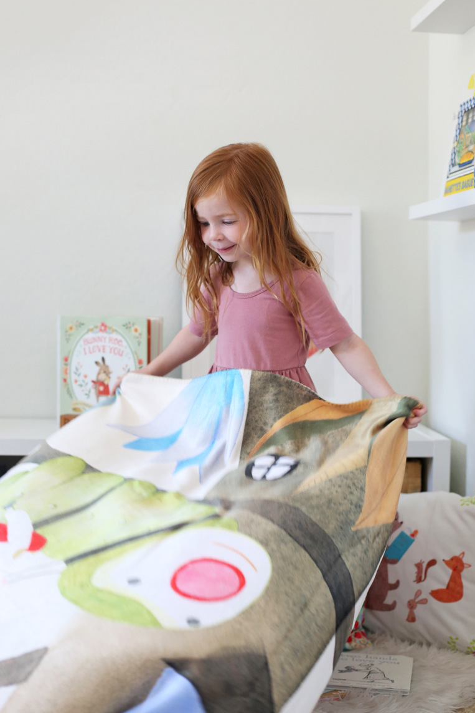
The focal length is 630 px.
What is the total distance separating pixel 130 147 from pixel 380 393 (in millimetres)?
1085

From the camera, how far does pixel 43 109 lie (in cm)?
180

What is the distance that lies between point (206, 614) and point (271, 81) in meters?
1.58

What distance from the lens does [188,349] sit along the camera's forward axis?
150 cm

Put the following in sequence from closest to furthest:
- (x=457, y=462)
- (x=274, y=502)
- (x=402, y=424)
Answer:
(x=274, y=502) → (x=402, y=424) → (x=457, y=462)

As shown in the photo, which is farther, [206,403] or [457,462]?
[457,462]

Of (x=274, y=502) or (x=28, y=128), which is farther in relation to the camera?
(x=28, y=128)

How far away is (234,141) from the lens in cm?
183

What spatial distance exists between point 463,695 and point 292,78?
1.62 m

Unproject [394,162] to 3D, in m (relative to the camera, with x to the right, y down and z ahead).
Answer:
(0.47, -0.58, 1.88)

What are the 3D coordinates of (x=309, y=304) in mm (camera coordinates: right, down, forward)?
(148, -106, 1280)

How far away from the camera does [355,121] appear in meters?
1.85

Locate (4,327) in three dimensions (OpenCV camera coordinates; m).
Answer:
(-0.69, -0.09, 1.85)

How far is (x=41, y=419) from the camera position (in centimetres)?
188

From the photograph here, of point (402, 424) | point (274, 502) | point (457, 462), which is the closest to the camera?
point (274, 502)

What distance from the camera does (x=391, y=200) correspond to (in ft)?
6.20

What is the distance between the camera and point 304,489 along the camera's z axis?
935 mm

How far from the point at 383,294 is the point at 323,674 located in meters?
1.32

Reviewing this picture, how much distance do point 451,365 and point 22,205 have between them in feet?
4.28

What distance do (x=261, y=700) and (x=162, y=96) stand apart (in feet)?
5.33

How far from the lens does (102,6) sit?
5.85 feet

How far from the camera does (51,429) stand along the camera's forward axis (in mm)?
1739
